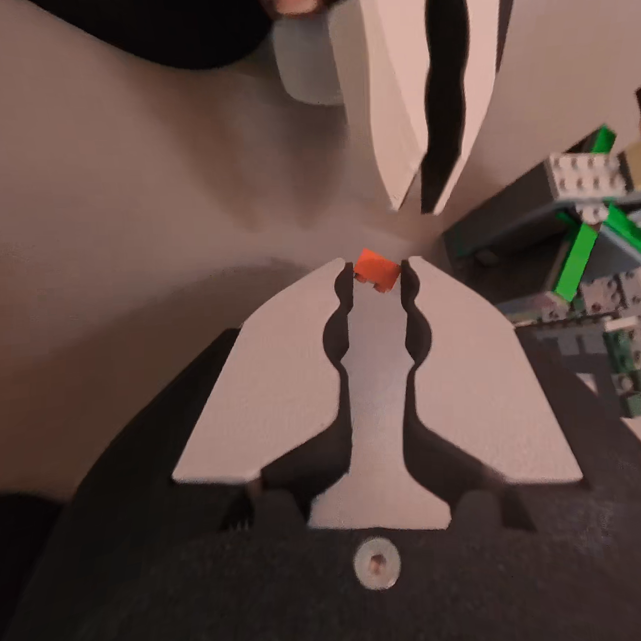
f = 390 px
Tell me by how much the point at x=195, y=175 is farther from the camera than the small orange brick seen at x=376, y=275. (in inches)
1.9 inches.

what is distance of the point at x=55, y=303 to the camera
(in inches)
6.8 inches.

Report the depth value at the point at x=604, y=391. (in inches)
5.4 inches.

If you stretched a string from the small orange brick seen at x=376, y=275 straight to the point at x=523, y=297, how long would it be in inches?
2.4 inches.

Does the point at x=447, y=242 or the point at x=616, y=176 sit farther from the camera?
The point at x=447, y=242.

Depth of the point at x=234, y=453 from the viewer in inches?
2.8 inches.

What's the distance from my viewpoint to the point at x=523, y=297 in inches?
5.8 inches.

